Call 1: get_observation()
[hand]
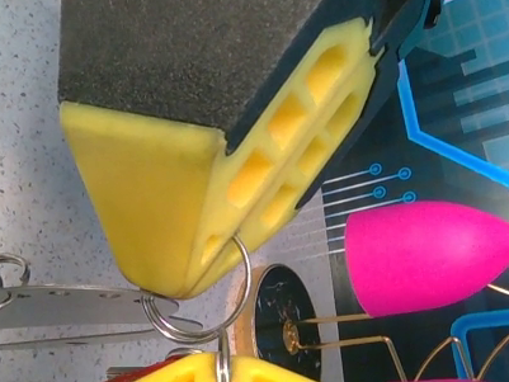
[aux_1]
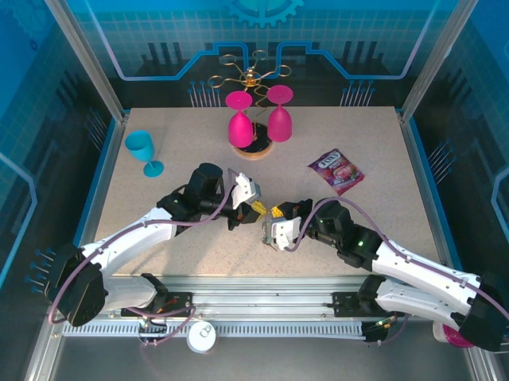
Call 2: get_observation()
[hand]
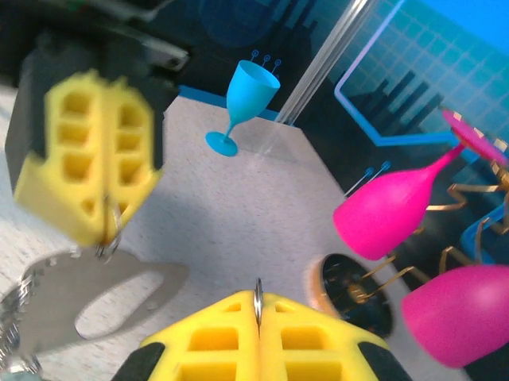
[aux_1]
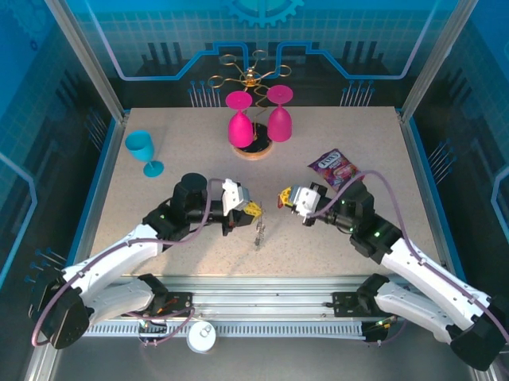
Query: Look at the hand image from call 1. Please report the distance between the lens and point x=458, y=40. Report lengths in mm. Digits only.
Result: 744
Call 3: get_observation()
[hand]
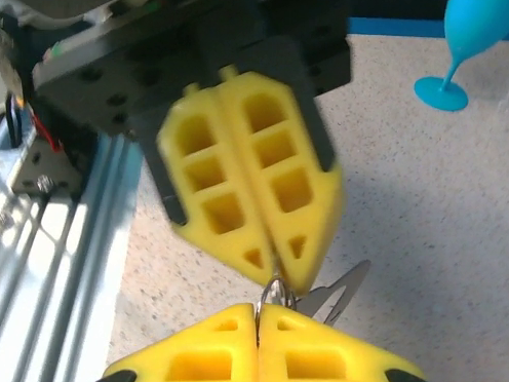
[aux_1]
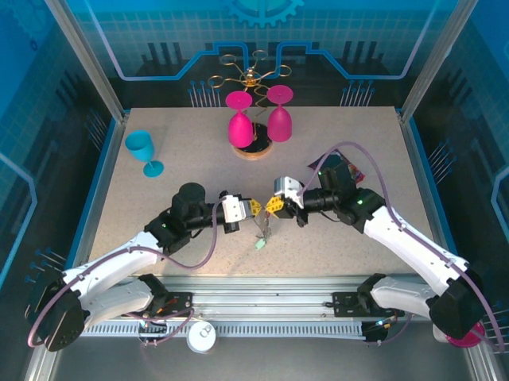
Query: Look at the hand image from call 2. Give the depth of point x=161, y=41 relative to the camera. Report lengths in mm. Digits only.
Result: 154
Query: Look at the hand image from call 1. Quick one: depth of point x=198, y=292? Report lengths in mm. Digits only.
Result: 101
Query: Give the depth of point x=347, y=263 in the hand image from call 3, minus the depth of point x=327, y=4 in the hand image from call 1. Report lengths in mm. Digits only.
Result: 306
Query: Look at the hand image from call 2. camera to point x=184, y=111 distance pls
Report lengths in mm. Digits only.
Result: 670
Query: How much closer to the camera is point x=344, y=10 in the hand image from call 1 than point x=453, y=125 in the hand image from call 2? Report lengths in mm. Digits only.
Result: 207
